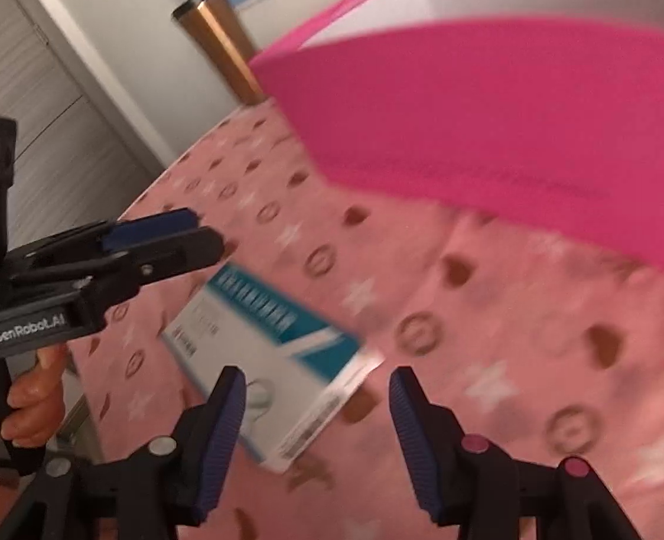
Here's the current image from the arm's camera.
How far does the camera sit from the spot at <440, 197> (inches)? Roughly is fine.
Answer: 8 inches
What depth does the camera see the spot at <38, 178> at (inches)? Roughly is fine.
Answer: 39 inches
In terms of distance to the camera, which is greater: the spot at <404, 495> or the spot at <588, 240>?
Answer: The spot at <588, 240>
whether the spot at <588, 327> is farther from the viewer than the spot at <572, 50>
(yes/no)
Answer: Yes
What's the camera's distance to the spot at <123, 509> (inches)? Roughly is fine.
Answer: 2 inches
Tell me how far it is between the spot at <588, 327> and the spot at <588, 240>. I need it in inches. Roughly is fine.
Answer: 2 inches
